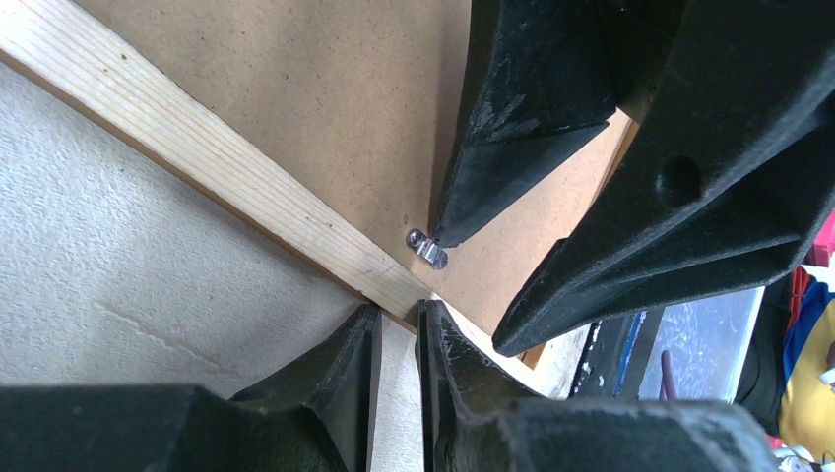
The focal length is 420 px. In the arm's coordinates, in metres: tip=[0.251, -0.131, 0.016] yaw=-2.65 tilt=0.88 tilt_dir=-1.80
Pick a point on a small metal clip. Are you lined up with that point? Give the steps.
Small metal clip: at (421, 243)
Spot straight below the gripper: (401, 311)
Gap right in the image ≈ 0.013 m
Gap up in the image ≈ 0.022 m
Image right, in the arm's axes = (cos(yaw), sin(yaw)) = (cos(-2.65), sin(-2.65)) = (-0.882, -0.472)
Image up, in the arm's axes = (-sin(yaw), cos(yaw)) = (0.472, -0.882)
Move = gap right * image right + gap up * image up = 0.013 * (-0.882, -0.472) + 0.022 * (0.472, -0.882) = (-0.001, -0.026) m
Target = tip + move = (0.251, -0.131) + (-0.001, -0.026) = (0.250, -0.157) m
Distance to move = sqrt((-0.001)^2 + (-0.026)^2) = 0.026 m
Lined up (within 0.02 m)? 0.026 >= 0.02, so no
